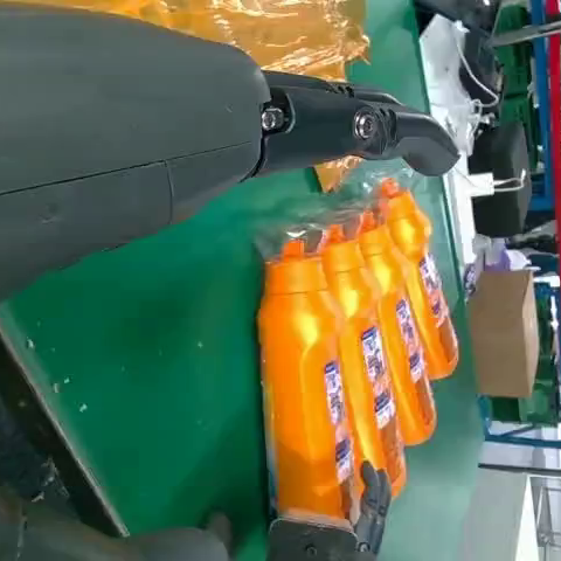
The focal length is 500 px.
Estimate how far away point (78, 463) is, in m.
0.282
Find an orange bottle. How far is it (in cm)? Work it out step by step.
Pixel: (307, 435)
Edge pixels: (291, 241), (316, 513)
Apparent span = √((316 - 291)² + (513 - 241)²) = 273 px
Physical span ≈ 21.8 cm
Depth = focal length · physical span / apparent span = 500 · 21.8 / 273 = 39.9 cm
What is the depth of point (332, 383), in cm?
40.5
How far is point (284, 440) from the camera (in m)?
0.397
